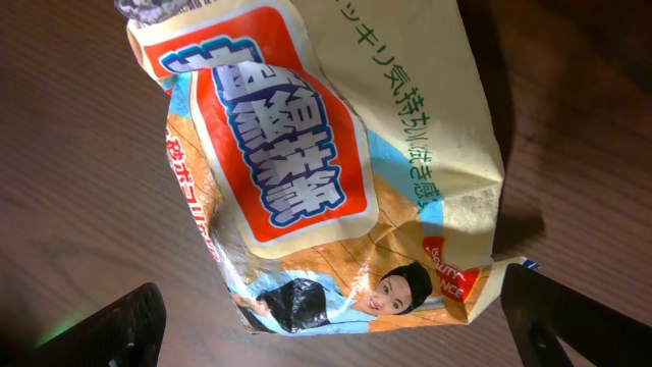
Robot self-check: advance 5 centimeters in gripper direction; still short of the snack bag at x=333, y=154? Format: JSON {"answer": false}
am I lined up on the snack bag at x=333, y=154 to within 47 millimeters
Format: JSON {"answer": true}
